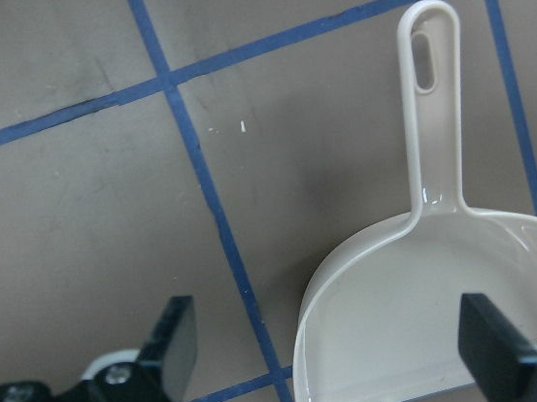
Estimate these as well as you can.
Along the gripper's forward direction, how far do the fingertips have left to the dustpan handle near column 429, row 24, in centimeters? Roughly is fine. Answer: 11 centimeters.
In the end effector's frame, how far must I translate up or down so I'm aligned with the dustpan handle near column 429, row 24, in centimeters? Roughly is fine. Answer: Up: 11 centimeters.
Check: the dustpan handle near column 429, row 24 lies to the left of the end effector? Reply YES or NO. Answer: NO.
